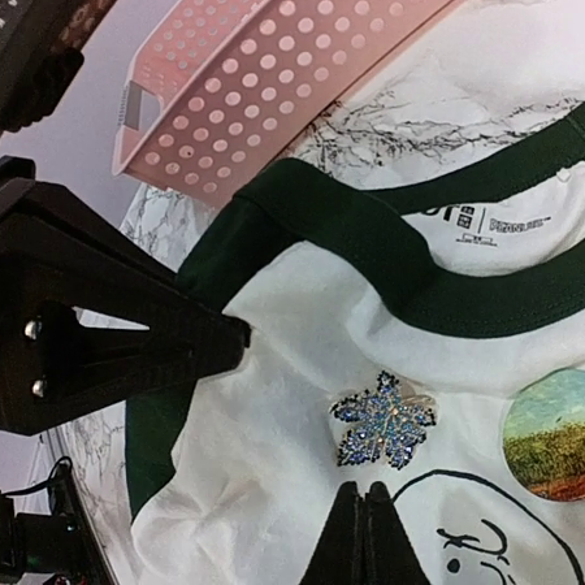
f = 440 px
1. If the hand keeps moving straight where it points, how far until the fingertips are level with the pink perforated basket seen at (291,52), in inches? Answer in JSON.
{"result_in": 7.7}
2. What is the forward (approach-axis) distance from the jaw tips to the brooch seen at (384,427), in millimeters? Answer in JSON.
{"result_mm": 63}
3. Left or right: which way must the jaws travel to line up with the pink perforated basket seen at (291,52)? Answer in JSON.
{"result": "left"}
